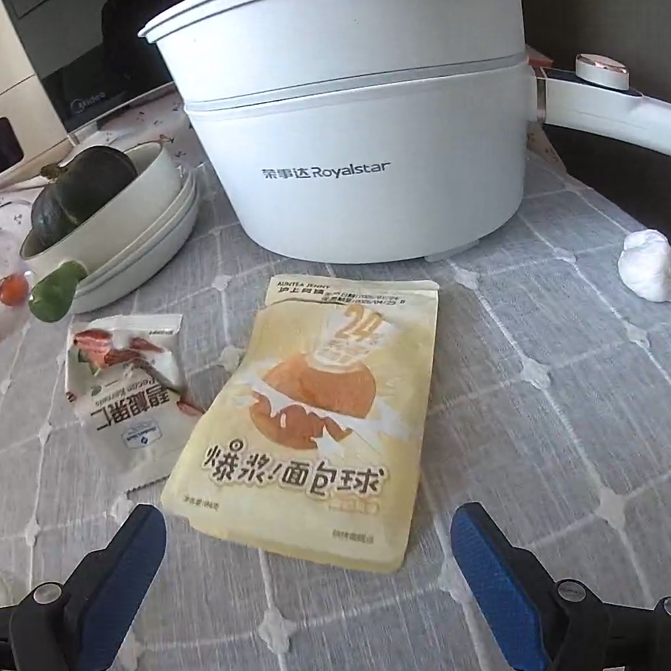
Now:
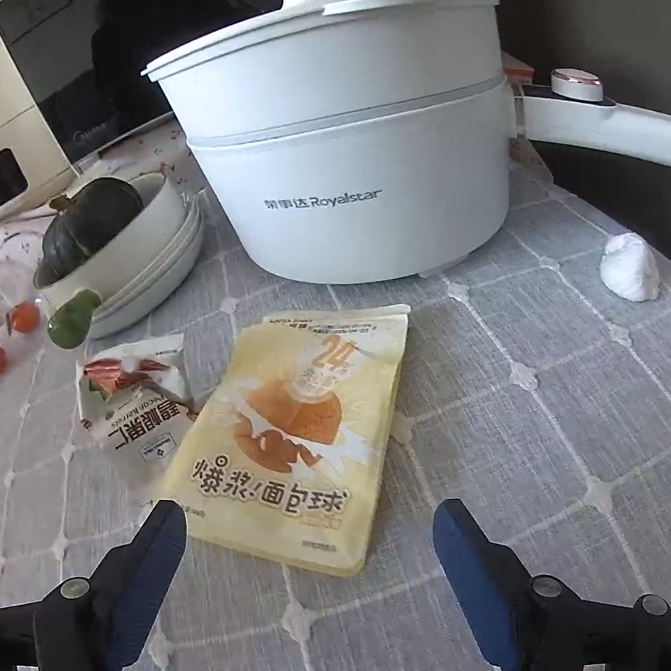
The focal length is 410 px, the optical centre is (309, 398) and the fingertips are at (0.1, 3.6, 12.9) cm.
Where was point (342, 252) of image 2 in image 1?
[344, 229]
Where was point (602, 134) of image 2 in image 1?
[626, 124]
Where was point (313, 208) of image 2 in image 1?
[315, 179]
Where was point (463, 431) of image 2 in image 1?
[467, 429]
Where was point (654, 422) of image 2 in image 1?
out of view
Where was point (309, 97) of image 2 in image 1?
[316, 58]
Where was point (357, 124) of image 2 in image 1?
[366, 89]
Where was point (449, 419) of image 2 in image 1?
[453, 415]
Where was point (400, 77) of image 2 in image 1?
[414, 42]
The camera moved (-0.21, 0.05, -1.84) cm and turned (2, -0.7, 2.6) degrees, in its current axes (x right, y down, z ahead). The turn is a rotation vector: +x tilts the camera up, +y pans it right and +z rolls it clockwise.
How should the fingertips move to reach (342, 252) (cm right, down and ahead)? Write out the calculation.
In image 1: (344, 229)
Lens distortion: small
With the camera's turn undone = (344, 229) rotated by (-2, 0.7, -2.6) degrees = (341, 244)
Disparity in y = 244 − 252 = -8 px, too small to triangulate
Estimated depth ≈ 22.7 cm
Right of the camera ≈ 1.9 cm
Down from the camera ≈ -8.5 cm
Offset = (right, down, depth) − fingertips = (1.9, -8.5, 22.7) − (0.1, 3.6, 12.9) = (1.8, -12.1, 9.8) cm
Would the fingertips close on that exact spot? no
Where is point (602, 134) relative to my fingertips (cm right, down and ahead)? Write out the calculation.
In image 1: (626, 124)
Lens distortion: too large to triangulate
Estimated depth ≈ 16.1 cm
Right of the camera ≈ 17.8 cm
Down from the camera ≈ -16.1 cm
Offset = (right, down, depth) − fingertips = (17.8, -16.1, 16.1) − (0.1, 3.6, 12.9) = (17.7, -19.7, 3.2) cm
Would the fingertips close on that exact spot? no
